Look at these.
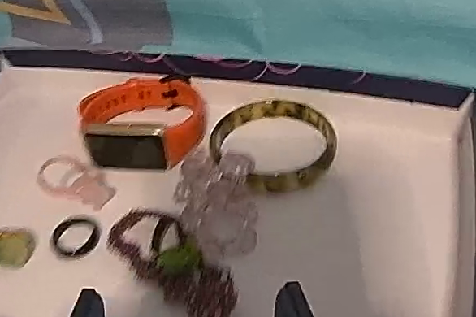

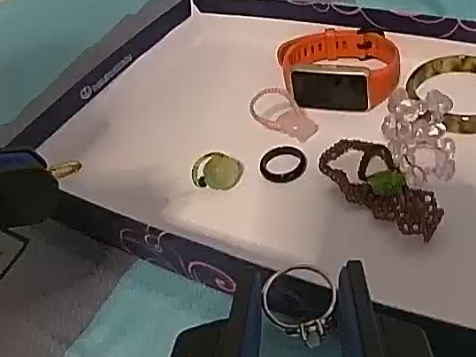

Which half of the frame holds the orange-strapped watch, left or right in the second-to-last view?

left

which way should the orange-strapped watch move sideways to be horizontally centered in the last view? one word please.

left

